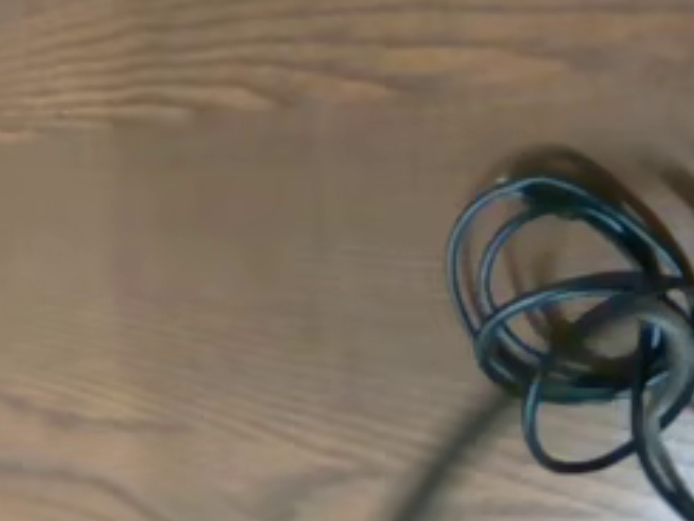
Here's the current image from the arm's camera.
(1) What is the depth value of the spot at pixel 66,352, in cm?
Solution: It's roughly 61.5 centimeters from the lens.
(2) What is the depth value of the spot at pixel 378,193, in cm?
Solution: It's roughly 43.9 centimeters from the lens.
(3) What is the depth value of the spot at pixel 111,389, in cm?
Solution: It's roughly 58.6 centimeters from the lens.
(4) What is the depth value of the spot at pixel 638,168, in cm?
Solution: It's roughly 36.1 centimeters from the lens.
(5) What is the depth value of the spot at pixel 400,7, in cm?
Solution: It's roughly 42.0 centimeters from the lens.
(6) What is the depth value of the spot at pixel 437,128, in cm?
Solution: It's roughly 41.4 centimeters from the lens.
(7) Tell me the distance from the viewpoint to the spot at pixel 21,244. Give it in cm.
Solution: 63.7 centimeters.
